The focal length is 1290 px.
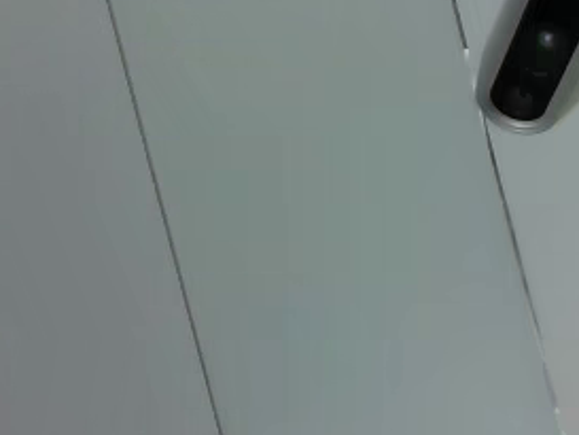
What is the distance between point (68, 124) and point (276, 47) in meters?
0.20

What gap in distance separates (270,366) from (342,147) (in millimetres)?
164

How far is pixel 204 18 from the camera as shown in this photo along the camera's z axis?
72.9 centimetres

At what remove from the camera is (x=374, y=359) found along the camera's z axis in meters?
0.83

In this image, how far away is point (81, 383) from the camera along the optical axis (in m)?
0.61

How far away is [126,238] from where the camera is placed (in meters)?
0.65

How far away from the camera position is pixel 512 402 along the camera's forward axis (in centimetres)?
97.5

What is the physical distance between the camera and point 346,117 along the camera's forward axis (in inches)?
33.11

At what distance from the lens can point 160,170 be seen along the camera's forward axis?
681 millimetres

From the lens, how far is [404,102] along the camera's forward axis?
0.90 m

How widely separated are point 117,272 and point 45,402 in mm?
81

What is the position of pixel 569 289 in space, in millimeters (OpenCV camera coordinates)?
(204, 53, 995)

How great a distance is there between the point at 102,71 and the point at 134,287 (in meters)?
0.11

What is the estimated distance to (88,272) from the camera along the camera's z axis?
0.62m

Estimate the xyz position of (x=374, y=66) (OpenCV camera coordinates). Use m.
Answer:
(0.056, -0.101, 0.877)

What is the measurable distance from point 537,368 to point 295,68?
0.35 meters

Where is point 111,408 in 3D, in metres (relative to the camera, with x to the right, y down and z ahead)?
(-0.086, 0.093, 0.626)

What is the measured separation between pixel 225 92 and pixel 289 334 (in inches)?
5.75
